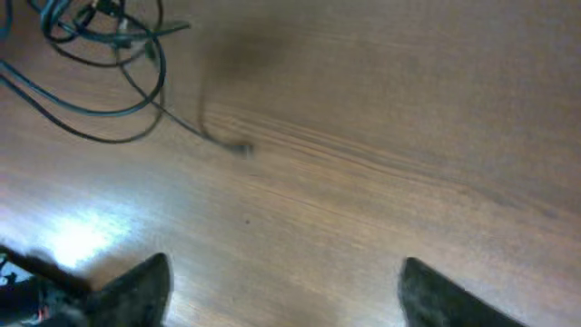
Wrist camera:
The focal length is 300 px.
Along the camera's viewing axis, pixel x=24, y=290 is 18 inches out.
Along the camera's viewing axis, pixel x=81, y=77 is 22 inches out.
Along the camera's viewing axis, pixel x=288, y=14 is 18 inches out.
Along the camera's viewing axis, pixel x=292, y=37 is 18 inches out.
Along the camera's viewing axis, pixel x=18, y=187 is 22 inches out.
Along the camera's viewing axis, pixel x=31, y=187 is 22 inches out.
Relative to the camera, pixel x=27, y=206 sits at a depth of 22 inches.
